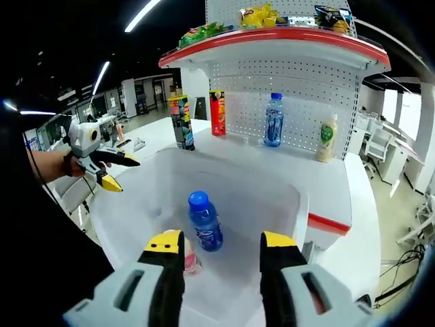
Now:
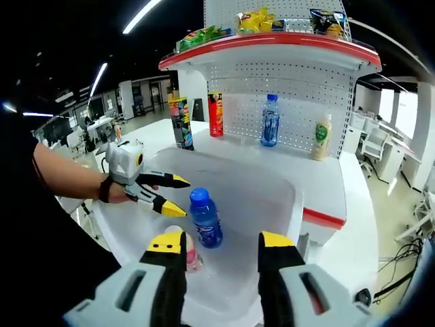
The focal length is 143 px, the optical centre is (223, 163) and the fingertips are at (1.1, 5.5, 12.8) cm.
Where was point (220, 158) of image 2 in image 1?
[221, 159]
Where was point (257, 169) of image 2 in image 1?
[260, 171]
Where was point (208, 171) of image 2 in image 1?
[208, 172]
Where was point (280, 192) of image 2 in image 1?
[284, 196]
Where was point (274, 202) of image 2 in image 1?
[278, 206]
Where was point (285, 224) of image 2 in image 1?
[290, 229]
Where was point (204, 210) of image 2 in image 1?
[204, 215]
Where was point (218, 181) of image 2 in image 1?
[219, 183]
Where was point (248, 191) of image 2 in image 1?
[250, 194]
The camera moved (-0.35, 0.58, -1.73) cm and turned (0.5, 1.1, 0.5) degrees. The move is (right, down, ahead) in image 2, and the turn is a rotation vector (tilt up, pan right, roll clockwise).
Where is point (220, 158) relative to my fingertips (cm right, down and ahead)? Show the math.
Same point in image 1: (221, 159)
Lens distortion: small
With the camera's turn undone = (221, 159) rotated by (-0.5, -1.1, -0.5) degrees = (218, 160)
Parallax in x = 218 - 220 = -2 px, too small to triangulate
Depth by eye ≈ 36.1 cm
Right of the camera = (x - centre x) × depth / focal length = (220 - 223) × 36.1 / 143 = -0.8 cm
Down from the camera = (y - centre y) × depth / focal length = (158 - 163) × 36.1 / 143 = -1.3 cm
From the fingertips = (right, down, depth) - fingertips = (-0.8, -1.3, 36.1) - (1.1, 5.5, 12.8) = (-1.9, -6.8, 23.3) cm
Would closing now pinch that exact spot? no
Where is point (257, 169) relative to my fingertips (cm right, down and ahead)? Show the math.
Same point in image 1: (260, 171)
Lens distortion: small
With the camera's turn undone = (260, 171) rotated by (-0.5, -1.1, -0.5) degrees = (257, 172)
Parallax in y = 172 - 169 = 3 px, too small to triangulate
Depth by eye ≈ 31.2 cm
Right of the camera ≈ 7.6 cm
Down from the camera ≈ 1.2 cm
From the fingertips = (right, down, depth) - fingertips = (7.6, 1.2, 31.2) - (1.1, 5.5, 12.8) = (6.5, -4.3, 18.4) cm
Would closing now pinch that exact spot? no
